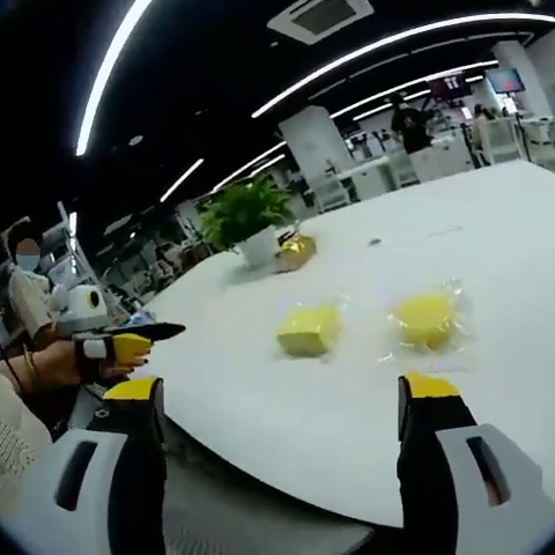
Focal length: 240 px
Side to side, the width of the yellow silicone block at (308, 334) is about 9.8 centimeters.
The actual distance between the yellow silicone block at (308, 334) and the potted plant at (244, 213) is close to 60.0 centimeters.
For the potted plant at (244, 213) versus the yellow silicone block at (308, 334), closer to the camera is the yellow silicone block.
